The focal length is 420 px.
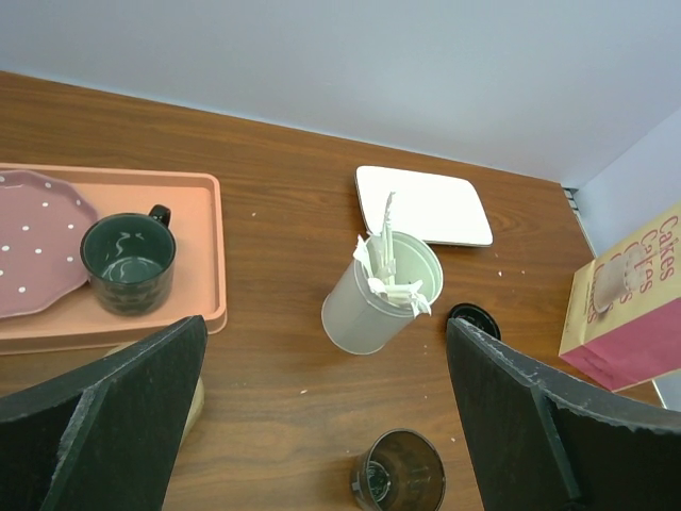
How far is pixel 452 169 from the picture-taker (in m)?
0.857

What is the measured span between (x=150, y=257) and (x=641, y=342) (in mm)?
676

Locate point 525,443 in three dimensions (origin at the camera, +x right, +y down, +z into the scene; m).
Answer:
(0.037, 0.039, 0.086)

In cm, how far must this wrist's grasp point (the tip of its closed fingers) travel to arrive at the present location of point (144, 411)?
6.4

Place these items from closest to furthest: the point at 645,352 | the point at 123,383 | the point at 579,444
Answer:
the point at 579,444
the point at 123,383
the point at 645,352

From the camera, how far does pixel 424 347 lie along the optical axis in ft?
2.007

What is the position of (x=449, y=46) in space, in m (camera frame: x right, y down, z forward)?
(0.164, -0.341, 0.660)

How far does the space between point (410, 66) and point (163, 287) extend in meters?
0.517

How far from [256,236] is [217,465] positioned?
1.003ft

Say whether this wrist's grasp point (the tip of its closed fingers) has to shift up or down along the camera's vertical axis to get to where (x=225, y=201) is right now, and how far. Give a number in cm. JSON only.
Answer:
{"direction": "up", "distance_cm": 11.1}

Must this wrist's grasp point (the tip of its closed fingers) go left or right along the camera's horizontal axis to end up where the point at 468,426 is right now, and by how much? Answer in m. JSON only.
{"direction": "right", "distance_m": 0.044}

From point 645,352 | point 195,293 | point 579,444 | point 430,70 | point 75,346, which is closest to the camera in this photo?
point 579,444

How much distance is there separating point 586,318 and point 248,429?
1.837 feet

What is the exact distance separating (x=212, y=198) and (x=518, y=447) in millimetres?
568

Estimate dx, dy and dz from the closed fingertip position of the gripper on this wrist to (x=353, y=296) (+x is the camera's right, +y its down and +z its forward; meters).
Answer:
(0.016, 0.019, 0.334)

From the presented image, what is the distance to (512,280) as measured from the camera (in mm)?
747

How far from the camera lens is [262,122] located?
73.6 centimetres

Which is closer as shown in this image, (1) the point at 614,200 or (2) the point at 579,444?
(2) the point at 579,444

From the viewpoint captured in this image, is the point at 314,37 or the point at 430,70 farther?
the point at 430,70

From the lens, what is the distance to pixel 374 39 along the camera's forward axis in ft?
2.097

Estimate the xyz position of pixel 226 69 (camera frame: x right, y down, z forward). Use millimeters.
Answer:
(-193, -301, 657)

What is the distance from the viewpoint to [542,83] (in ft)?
2.409

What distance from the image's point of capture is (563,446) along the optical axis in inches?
2.82

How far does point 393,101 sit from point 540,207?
407mm

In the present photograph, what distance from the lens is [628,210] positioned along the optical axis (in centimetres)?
88.5

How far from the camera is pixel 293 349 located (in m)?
0.542
